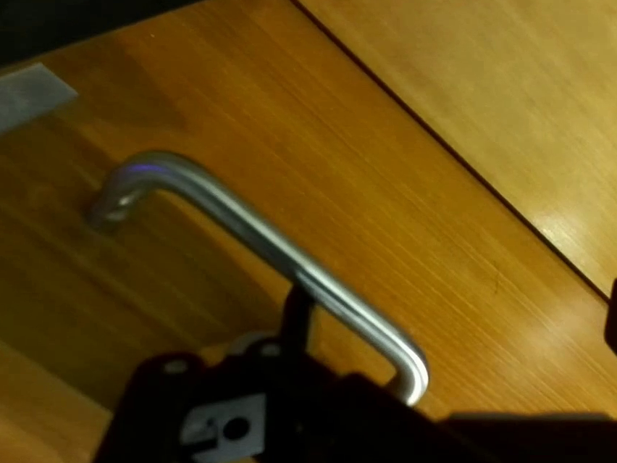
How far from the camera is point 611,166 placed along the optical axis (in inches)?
14.58

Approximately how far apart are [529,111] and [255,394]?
1.036 feet

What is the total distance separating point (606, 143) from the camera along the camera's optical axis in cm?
36.5

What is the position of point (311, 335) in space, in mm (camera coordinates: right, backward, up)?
(1, -131, -26)

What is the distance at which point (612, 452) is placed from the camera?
82 millimetres

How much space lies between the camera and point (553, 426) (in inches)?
3.53

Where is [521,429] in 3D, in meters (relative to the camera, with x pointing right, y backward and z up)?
(0.037, -0.089, -0.035)

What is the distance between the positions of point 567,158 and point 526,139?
0.119ft

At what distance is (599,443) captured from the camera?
0.276 ft

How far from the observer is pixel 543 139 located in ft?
1.19

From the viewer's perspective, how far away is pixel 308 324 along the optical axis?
130 mm

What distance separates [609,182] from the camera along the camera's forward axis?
0.37 meters

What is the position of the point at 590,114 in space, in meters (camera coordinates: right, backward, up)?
(0.200, -0.359, 0.083)

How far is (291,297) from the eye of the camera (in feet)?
0.46
